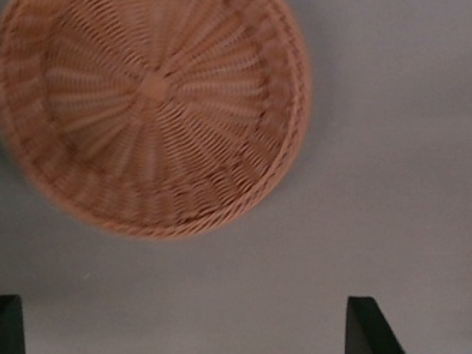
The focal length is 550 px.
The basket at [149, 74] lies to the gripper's left.
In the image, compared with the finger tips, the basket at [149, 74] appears higher.
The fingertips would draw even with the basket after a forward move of 386 mm.
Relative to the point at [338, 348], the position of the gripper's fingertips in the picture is higher.
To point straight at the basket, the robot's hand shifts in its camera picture up.
